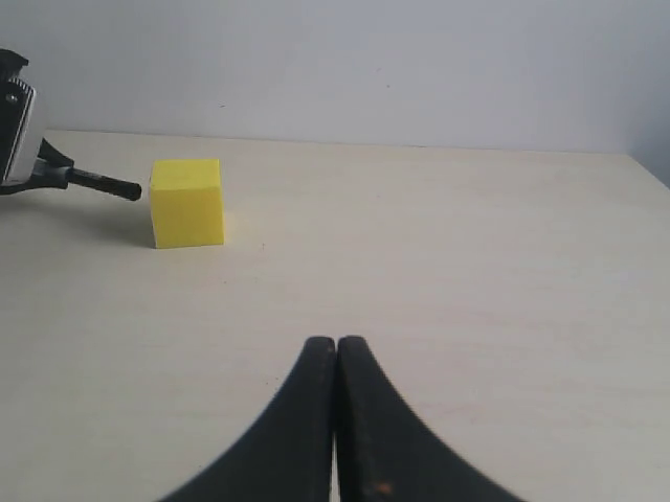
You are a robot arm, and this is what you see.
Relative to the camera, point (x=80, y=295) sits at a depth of 392 mm.
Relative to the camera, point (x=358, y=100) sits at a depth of 643 mm.
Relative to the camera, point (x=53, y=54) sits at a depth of 623 mm.
